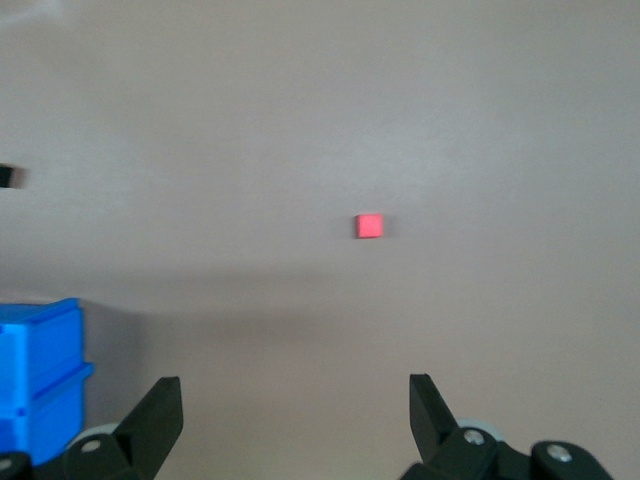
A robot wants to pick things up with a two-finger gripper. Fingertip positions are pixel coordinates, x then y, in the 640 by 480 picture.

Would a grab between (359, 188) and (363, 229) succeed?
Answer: No

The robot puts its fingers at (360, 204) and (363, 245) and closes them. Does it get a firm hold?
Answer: Yes

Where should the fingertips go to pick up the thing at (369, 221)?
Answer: [[352, 225], [385, 225]]

